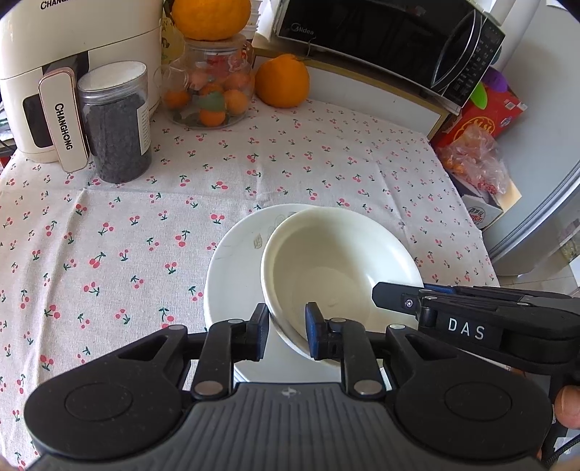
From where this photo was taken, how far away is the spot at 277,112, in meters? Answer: approximately 0.412 meters
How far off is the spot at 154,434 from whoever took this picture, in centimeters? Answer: approximately 4.1 centimeters
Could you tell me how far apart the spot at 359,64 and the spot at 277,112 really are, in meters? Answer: approximately 0.265 meters
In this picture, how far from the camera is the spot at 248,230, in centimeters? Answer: approximately 21.6 centimeters
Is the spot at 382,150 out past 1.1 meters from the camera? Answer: no
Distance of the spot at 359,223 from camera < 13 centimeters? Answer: no
